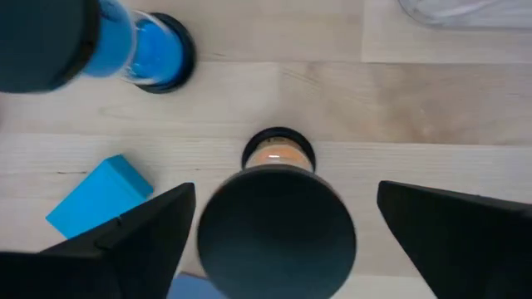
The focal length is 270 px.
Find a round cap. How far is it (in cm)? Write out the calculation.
Location: (278, 240)
Edges: (198, 231), (354, 231)
Span in pixels = 354 - 198 = 156 px
True span ≈ 4.4 cm
Distance = focal length * true span / span in pixels = 270 * 4.4 / 156 = 7.6 cm
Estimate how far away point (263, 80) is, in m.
0.164
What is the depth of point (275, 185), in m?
0.074
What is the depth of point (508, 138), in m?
0.161
